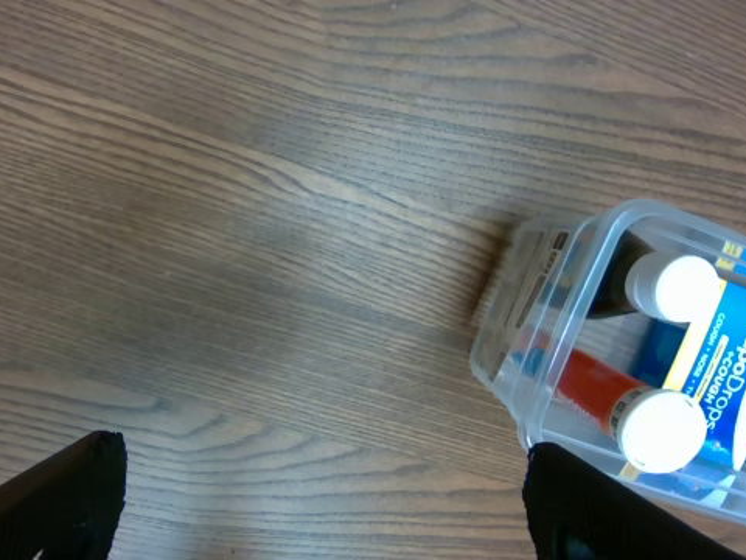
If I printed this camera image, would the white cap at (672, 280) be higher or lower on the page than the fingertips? In the camera image, the white cap at (672, 280) appears higher than the fingertips.
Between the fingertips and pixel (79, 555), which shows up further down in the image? Pixel (79, 555) is further down in the image.
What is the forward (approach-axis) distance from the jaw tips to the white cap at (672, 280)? About 4.7 in along the axis.
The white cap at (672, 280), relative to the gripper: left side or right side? My answer: right.
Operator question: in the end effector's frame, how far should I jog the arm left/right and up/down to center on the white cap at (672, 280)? It's 5.8 in right and 0.8 in down in the gripper's frame.
